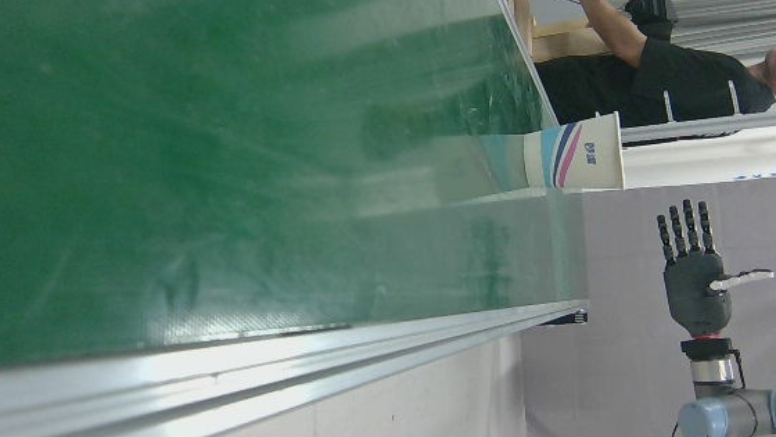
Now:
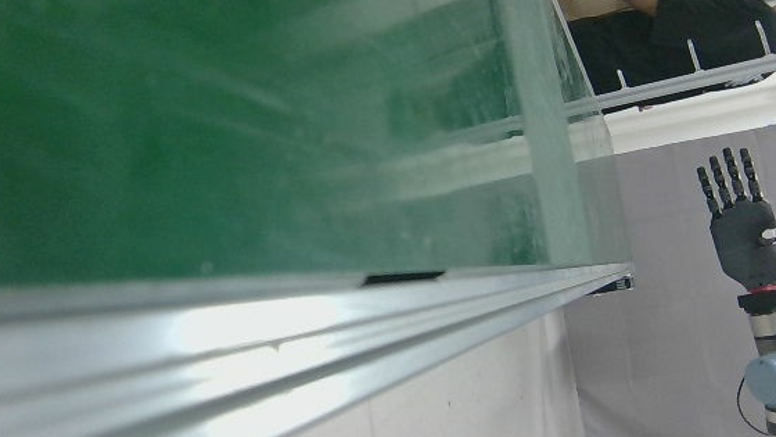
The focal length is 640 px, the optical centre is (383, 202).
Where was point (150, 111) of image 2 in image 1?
[148, 229]
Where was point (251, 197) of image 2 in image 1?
[207, 278]
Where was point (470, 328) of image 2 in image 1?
[376, 364]
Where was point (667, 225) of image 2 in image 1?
[626, 265]
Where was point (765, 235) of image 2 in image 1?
[713, 286]
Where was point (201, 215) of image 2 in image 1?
[173, 293]
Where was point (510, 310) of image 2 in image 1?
[421, 349]
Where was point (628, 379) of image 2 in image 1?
[574, 409]
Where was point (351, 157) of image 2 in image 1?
[287, 240]
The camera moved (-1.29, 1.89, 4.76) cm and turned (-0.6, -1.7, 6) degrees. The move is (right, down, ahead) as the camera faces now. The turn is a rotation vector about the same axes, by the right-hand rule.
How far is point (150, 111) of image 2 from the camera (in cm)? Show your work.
Same point in image 1: (148, 229)
Lens distortion: small
Corrected for the turn = (148, 229) rotated by (0.6, 1.7, -6) degrees = (173, 245)
Shift in y = 245 - 111 = 134 px
Pixels from centre = 245 - 202 = 43 px
Depth = (focal length * move down - pixels from centre * move ahead) / shift = (640 * 1.89 - 43 * 4.76) / 134 = (1209.6 - 204.68) / 134 = 1004.92 / 134 = 7.5 cm
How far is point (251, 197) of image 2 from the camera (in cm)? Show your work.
Same point in image 1: (207, 278)
Lens distortion: small
Corrected for the turn = (207, 278) rotated by (0.6, 1.7, -6) degrees = (236, 288)
Shift in y = 288 - 197 = 91 px
Pixels from centre = 288 - 202 = 86 px
Depth = (focal length * move down - pixels from centre * move ahead) / shift = (640 * 1.89 - 86 * 4.76) / 91 = (1209.6 - 409.36) / 91 = 800.24 / 91 = 8.8 cm
